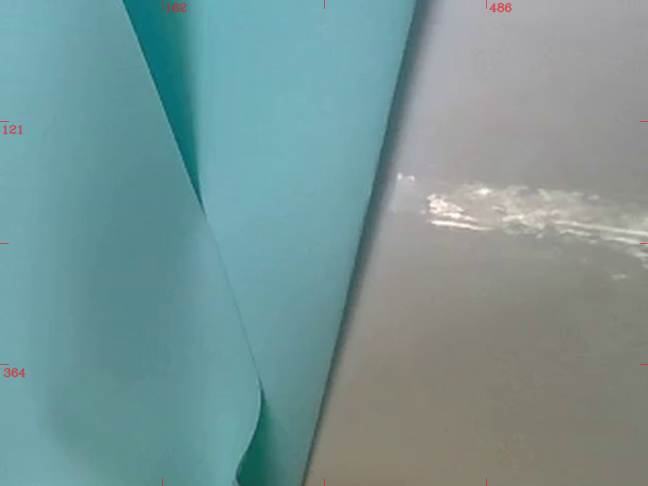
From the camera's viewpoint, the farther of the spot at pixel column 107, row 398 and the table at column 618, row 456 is the spot at pixel column 107, row 398.
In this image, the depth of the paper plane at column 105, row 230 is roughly 9 cm.
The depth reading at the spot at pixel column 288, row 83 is 9 cm.
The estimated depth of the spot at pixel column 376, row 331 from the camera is 8 cm.
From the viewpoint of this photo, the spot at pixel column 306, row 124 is 8 cm away.
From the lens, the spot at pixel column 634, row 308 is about 7 cm away.
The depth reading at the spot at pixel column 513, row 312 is 8 cm.
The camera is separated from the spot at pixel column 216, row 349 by 9 cm.
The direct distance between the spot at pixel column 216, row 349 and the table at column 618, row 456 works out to 4 cm.
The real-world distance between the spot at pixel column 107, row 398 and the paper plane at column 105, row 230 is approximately 2 cm.
